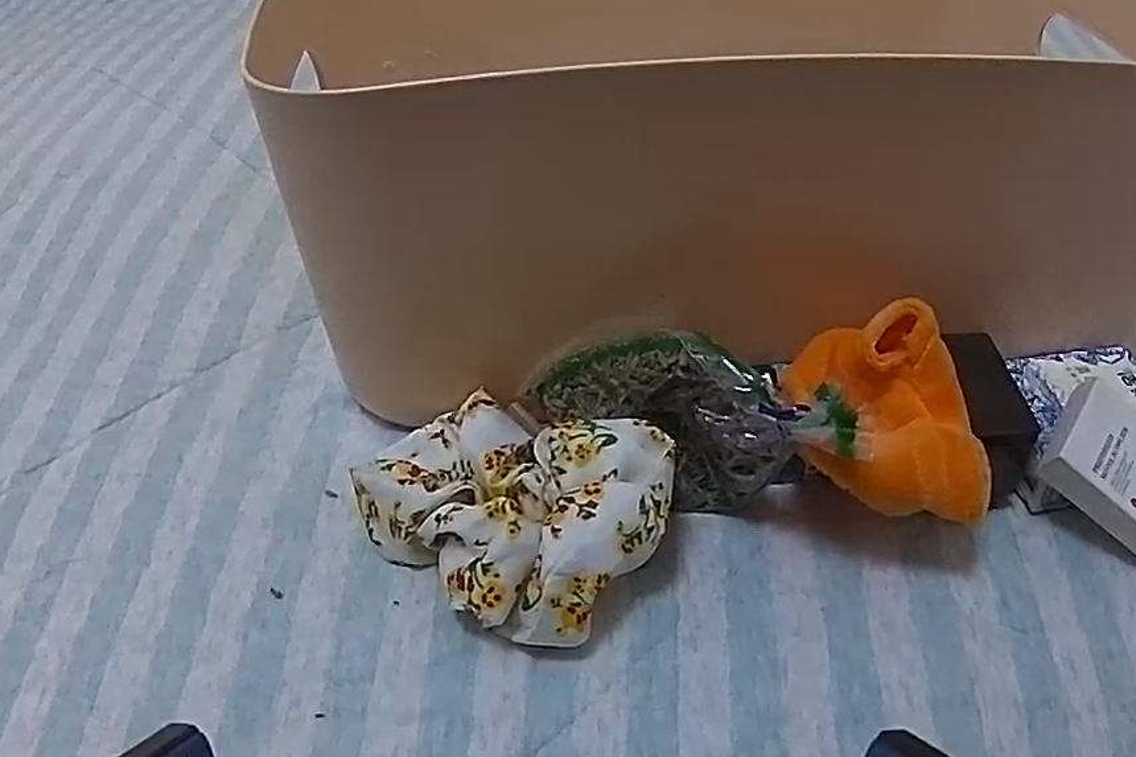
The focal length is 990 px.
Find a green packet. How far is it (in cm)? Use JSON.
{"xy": [674, 411], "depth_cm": 24.0}
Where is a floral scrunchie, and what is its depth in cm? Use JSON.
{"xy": [527, 509], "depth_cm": 23.8}
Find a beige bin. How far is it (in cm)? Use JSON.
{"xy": [723, 192], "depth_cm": 22.8}
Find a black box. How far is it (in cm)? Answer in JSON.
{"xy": [991, 411], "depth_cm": 24.6}
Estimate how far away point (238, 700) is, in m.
0.23
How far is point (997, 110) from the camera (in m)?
0.21
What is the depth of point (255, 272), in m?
0.34
